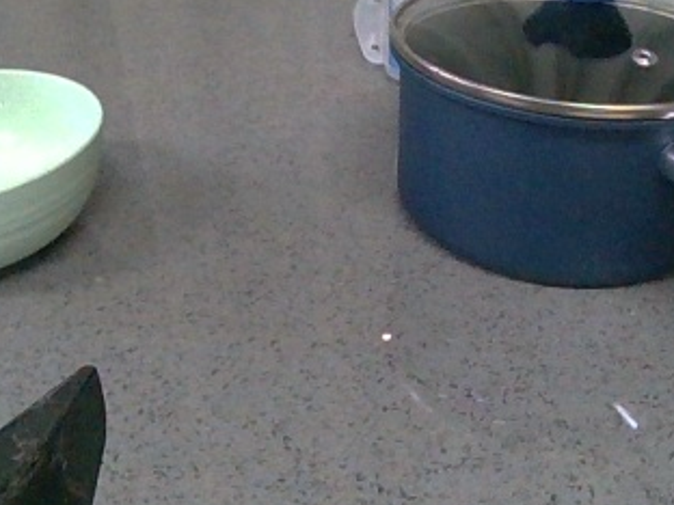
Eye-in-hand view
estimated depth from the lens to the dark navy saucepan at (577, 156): 0.33 m
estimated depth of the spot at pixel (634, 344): 0.34 m
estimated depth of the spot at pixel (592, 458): 0.30 m
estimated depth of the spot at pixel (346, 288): 0.38 m
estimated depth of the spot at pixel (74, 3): 0.70 m
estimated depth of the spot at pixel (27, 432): 0.09 m
